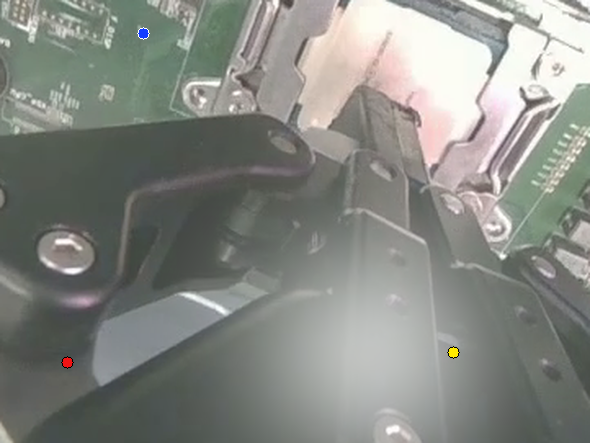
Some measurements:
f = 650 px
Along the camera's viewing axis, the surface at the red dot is 7.4 centimeters out.
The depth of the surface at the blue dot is 17.9 centimeters.
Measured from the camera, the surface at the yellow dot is 9.3 centimeters away.
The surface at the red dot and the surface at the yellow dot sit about 5.1 centimeters from each other.
